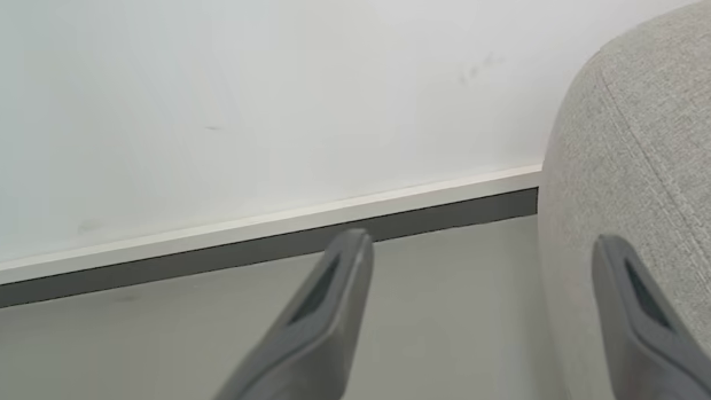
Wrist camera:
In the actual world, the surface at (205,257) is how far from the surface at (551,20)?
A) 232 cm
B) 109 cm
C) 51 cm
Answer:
C) 51 cm
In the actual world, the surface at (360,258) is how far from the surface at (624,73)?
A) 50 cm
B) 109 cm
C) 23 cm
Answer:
C) 23 cm
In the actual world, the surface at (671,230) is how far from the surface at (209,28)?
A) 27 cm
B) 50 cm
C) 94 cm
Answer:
B) 50 cm
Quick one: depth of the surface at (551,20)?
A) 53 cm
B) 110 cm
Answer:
A) 53 cm
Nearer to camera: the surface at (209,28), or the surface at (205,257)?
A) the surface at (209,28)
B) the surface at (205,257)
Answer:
A) the surface at (209,28)
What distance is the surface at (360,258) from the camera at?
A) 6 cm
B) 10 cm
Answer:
B) 10 cm
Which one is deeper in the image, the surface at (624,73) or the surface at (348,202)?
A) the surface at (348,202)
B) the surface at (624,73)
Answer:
A) the surface at (348,202)
